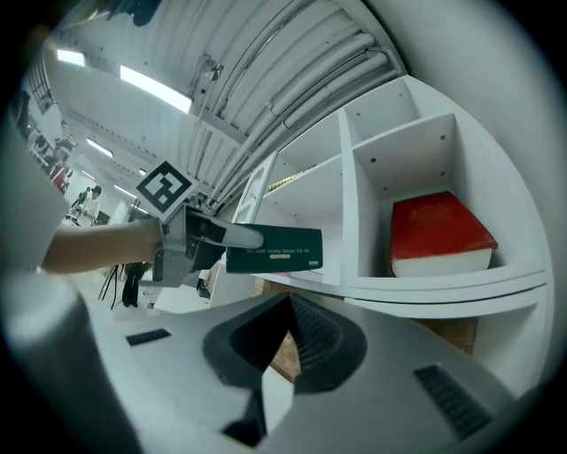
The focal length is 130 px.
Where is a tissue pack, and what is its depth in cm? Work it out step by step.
Location: (273, 252)
Edges: (274, 226), (274, 272)
Size in pixels = 272 − 226 = 46 px
Real size ≈ 6.8 cm
Distance = focal length × real size ÷ size in pixels = 130 × 6.8 ÷ 46 = 19.2 cm
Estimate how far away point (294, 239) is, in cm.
20.9
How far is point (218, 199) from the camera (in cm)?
268.8
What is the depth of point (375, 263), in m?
0.261
